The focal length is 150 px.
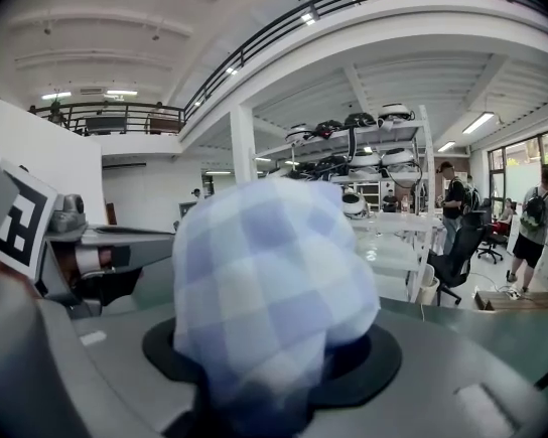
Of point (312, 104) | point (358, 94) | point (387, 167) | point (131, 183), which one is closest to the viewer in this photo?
point (387, 167)

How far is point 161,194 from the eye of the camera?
4078 millimetres

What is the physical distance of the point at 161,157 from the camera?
390.6 cm

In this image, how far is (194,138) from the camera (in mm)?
2756

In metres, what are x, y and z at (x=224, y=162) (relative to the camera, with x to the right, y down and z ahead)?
(-1.840, -2.099, 5.300)

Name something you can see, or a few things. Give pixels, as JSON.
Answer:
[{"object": "checked cloth", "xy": [269, 280]}]

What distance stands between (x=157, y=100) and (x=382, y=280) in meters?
8.10

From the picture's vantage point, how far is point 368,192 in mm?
4883

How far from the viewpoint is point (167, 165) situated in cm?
410.2

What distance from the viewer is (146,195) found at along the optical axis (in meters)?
3.73

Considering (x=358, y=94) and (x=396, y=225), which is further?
(x=358, y=94)

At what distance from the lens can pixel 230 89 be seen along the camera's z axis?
1702 mm

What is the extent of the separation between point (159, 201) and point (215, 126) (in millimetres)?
3248

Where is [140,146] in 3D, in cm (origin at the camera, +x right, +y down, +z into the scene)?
(-308.1, -170.3, 264.6)

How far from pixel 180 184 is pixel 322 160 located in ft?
15.57

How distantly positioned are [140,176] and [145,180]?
19.2cm

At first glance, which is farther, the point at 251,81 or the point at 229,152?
the point at 229,152

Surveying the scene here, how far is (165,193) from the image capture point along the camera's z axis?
164.38 inches
